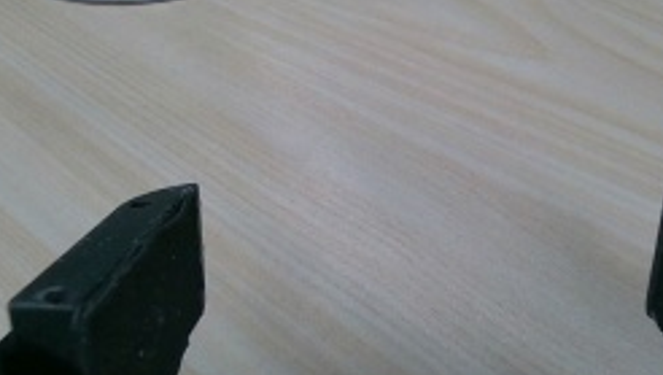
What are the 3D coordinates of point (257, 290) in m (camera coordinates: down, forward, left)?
(0.025, 0.143, 0.018)

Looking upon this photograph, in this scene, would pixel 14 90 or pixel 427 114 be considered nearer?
pixel 427 114

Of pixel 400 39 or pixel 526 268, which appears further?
pixel 400 39

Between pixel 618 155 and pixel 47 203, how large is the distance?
155 mm

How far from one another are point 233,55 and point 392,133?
60 mm

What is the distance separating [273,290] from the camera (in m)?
0.143

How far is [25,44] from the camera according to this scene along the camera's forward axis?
0.654 feet

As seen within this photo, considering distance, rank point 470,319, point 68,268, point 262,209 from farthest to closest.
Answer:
point 262,209 > point 470,319 > point 68,268

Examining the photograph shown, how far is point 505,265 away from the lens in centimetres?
14.0

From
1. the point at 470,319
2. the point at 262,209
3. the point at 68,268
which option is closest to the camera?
the point at 68,268

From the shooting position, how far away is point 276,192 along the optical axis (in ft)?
0.519

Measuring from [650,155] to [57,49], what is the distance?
18.5cm

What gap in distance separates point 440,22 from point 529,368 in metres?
0.112

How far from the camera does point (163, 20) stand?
0.200 meters

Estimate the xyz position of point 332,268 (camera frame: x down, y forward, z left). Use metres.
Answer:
(0.020, 0.145, -0.001)

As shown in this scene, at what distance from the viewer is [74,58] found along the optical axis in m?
0.194

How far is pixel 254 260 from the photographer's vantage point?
0.148 m

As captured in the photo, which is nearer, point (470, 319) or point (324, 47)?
point (470, 319)

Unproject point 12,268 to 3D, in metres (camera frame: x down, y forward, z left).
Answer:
(0.020, 0.153, 0.080)

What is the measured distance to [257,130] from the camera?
170 mm

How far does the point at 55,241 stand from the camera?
6.17 inches

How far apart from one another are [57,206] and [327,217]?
7.3cm
